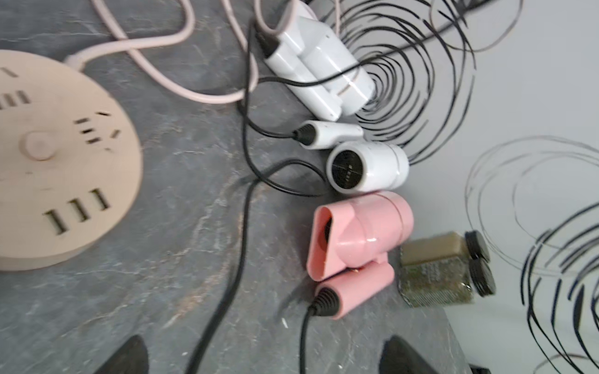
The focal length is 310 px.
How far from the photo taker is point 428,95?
54.5cm

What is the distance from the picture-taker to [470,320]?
0.60 meters

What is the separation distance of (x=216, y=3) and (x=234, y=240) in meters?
0.27

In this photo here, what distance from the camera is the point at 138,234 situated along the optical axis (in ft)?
0.67

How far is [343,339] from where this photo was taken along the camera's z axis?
336 millimetres

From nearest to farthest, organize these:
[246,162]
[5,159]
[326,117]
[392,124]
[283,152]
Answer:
[5,159], [246,162], [283,152], [326,117], [392,124]

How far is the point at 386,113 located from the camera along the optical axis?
0.59m

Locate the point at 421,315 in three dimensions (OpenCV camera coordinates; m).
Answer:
(0.175, 0.174, 0.488)

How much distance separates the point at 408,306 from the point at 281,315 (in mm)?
256

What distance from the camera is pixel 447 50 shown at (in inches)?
20.34

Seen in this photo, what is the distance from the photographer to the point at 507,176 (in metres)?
0.52

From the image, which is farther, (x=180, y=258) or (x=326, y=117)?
(x=326, y=117)

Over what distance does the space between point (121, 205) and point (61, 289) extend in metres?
0.05

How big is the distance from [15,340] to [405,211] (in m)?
0.36

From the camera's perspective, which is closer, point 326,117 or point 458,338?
point 326,117

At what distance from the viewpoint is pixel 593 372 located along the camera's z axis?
0.53m

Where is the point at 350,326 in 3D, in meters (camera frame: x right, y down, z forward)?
(0.052, 0.140, 0.351)

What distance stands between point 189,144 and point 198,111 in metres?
0.04

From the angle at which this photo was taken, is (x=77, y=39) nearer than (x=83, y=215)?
No

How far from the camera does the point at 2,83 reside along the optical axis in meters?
0.14

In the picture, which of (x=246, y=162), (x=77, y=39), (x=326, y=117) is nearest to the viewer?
(x=77, y=39)

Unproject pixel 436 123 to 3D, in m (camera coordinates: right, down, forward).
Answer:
(0.228, -0.103, 0.551)
